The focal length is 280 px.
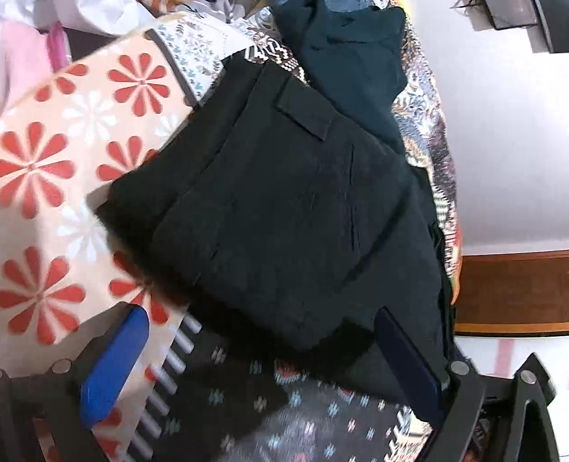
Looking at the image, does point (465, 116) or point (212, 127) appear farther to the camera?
point (465, 116)

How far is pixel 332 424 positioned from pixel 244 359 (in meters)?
0.058

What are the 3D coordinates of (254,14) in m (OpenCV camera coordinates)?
(-0.029, -0.245, 0.245)

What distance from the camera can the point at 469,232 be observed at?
6.944ft

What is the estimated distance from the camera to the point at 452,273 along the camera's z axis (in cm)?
65.7

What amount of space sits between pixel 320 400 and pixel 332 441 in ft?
0.082

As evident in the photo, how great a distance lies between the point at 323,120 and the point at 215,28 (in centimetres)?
11.4

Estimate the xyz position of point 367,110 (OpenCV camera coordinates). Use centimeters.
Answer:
(11.5, -16.2, 34.0)

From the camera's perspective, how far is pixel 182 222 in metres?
0.108

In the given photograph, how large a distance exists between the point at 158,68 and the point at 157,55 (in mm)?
10

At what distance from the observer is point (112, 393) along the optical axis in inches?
2.54

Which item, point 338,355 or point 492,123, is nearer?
point 338,355

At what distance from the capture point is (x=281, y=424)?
10.1cm

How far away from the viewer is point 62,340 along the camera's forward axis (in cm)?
7.7

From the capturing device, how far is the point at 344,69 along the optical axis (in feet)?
1.057

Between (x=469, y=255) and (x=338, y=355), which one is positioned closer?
(x=338, y=355)

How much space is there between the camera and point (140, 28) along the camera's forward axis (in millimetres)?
126

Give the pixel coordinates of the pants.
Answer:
[284, 219]
